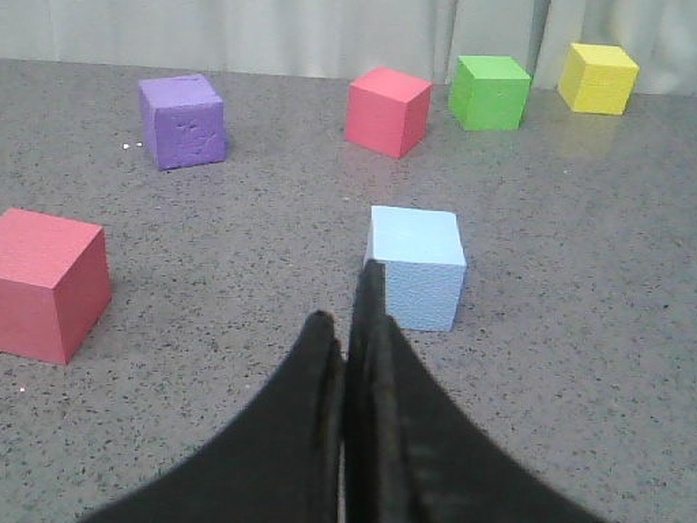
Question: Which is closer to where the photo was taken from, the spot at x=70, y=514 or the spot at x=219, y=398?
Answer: The spot at x=70, y=514

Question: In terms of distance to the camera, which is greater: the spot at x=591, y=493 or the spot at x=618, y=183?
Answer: The spot at x=618, y=183

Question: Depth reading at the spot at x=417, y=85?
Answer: 0.628 m

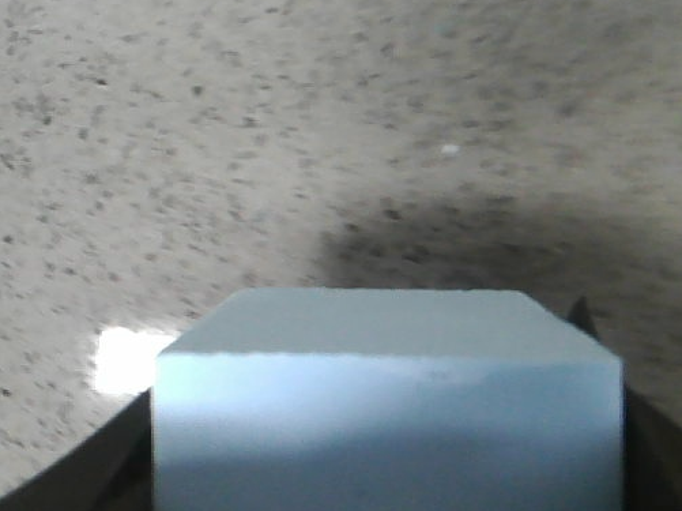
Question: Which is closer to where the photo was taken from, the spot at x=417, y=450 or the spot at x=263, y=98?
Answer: The spot at x=417, y=450

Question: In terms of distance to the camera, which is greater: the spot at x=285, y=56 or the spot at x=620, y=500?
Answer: The spot at x=285, y=56

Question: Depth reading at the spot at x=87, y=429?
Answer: 0.185 m

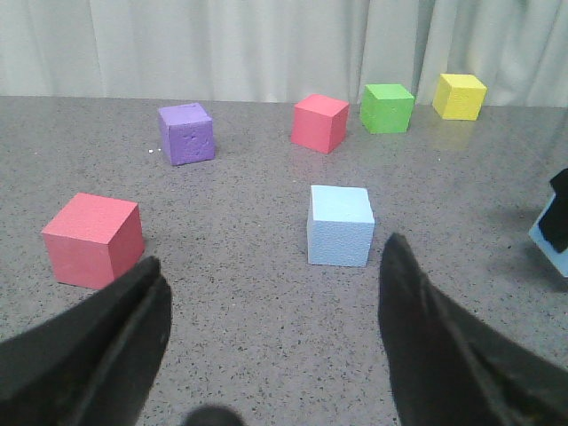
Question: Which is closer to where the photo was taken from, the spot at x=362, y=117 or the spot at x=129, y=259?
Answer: The spot at x=129, y=259

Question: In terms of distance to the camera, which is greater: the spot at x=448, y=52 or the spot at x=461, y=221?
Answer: The spot at x=448, y=52

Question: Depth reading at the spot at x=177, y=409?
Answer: 0.316 m

